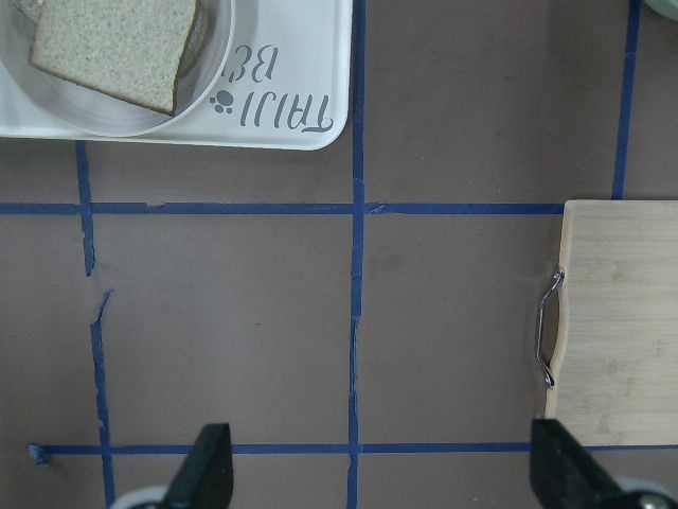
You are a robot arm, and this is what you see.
### What's the along-axis gap between the gripper tips and the tray located at (x=279, y=95) in m?
0.285m.

### how far to strafe and how far to raise or lower to aim at the bread located at (x=119, y=48)
Use m.
Left: 0.181m, then up: 0.190m.

### Alignment to the tray located at (x=279, y=95), two components please: lateral and vertical. Use m.
Left: 0.066m, then up: 0.164m.

### What's the remaining forward stroke to the bread located at (x=119, y=48) in m?
0.235m.

